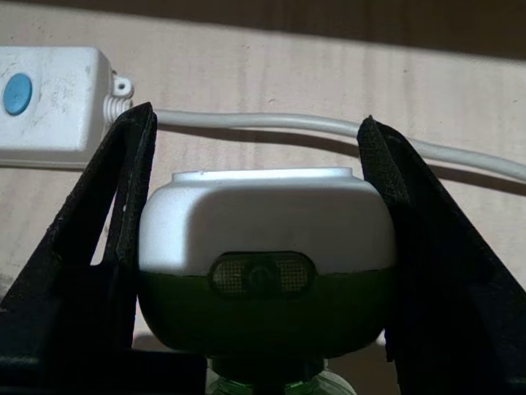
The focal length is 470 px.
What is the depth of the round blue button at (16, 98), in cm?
21.3
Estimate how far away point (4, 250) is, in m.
0.223
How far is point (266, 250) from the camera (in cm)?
7.6
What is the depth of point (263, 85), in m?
0.238
